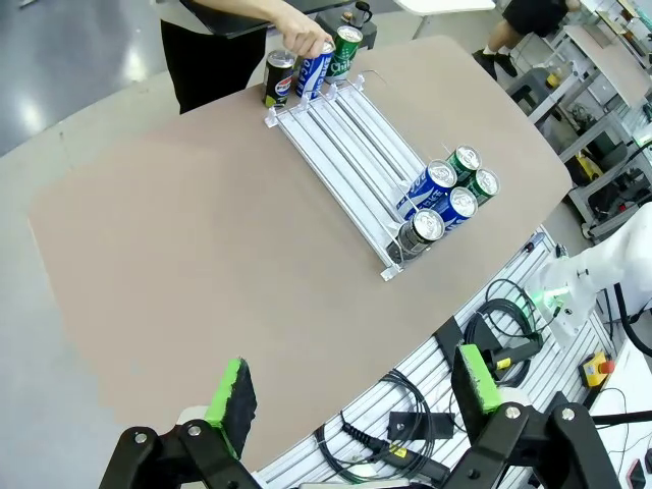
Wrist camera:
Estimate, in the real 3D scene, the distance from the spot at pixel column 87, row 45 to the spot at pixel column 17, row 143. roughly 78.3cm
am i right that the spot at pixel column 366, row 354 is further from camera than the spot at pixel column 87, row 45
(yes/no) no
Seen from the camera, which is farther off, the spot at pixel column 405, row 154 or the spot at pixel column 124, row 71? the spot at pixel column 124, row 71
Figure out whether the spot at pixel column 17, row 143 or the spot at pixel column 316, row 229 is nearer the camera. the spot at pixel column 316, row 229
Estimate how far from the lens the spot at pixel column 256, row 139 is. roughly 65.7cm
